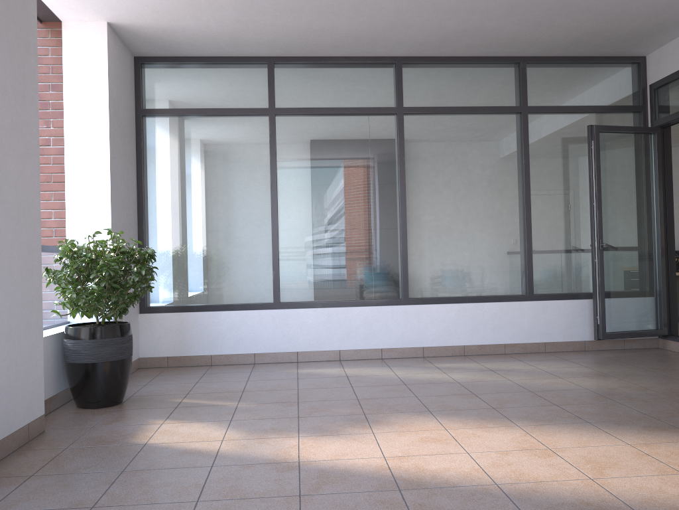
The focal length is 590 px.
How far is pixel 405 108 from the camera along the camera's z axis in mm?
5679

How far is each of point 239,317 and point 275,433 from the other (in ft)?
7.88

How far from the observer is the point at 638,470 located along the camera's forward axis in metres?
2.51

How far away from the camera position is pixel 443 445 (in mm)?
2912

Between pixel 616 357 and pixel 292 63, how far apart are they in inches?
160

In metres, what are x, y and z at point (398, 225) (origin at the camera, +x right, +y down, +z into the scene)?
(0.57, -0.29, 5.68)

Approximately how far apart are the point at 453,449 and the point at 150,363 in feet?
11.3

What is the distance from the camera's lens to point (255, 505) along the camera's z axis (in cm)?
225

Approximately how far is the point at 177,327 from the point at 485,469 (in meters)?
3.60

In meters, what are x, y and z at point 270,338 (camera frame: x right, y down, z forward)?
(-0.64, 0.78, 5.51)

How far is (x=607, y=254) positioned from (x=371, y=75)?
281 cm

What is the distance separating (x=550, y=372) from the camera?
4720 millimetres

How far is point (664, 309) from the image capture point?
222 inches

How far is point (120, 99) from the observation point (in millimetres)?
5027

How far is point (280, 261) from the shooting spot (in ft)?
18.3

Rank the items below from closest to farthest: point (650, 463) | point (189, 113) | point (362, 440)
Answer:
point (650, 463) < point (362, 440) < point (189, 113)

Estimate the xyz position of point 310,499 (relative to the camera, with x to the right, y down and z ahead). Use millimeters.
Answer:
(-113, 952, 2296)

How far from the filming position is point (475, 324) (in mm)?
5660

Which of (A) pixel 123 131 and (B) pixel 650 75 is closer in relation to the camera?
(A) pixel 123 131

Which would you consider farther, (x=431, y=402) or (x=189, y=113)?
(x=189, y=113)

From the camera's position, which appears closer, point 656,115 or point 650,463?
point 650,463

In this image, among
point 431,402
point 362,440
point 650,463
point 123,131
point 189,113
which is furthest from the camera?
point 189,113

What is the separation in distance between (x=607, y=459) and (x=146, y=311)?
4135 mm
